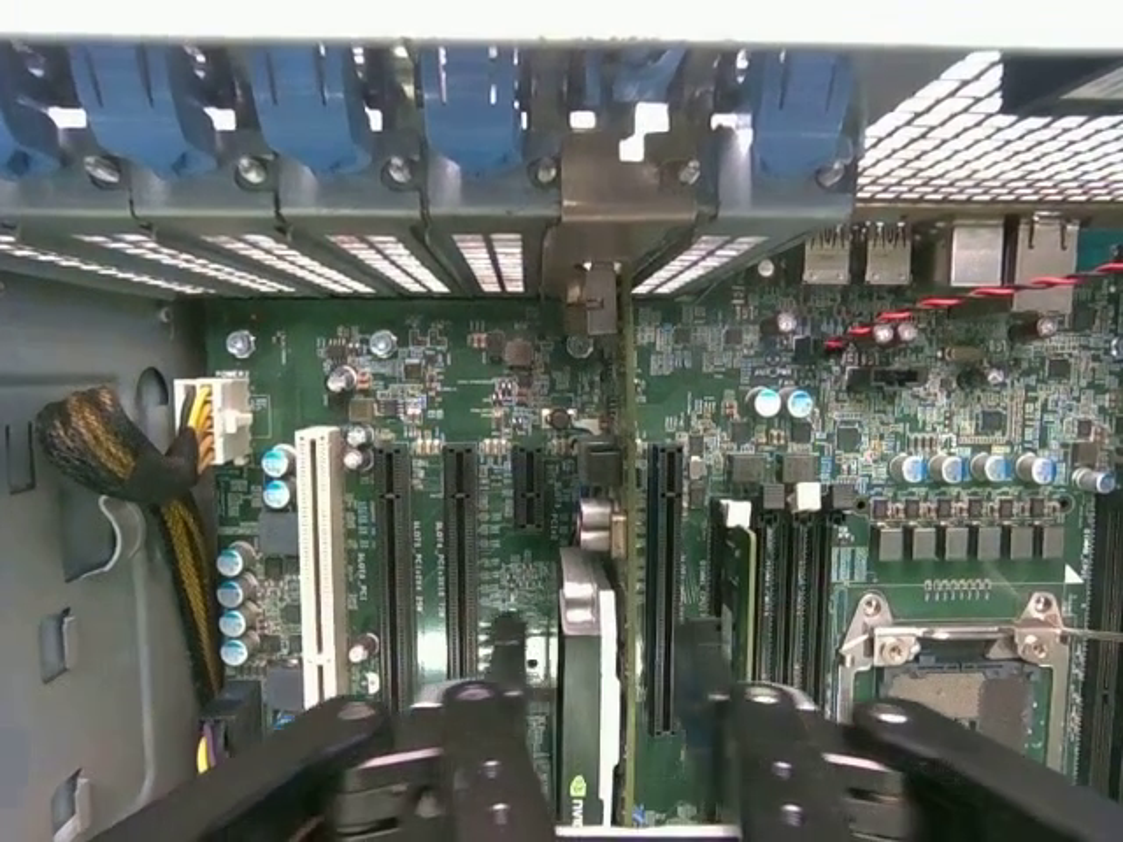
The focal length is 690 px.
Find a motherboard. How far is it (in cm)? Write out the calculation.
Pixel: (860, 481)
Edges: (226, 578), (1093, 516)
Size in pixels = √((1093 − 226)² + (578 − 516)²) = 869 px
True size ≈ 27.0 cm
Distance from the camera = focal length × true size / size in pixels = 690 × 27.0 / 869 = 21.4 cm
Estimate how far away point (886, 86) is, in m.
0.100
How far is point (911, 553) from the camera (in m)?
0.212
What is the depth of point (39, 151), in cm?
8.8
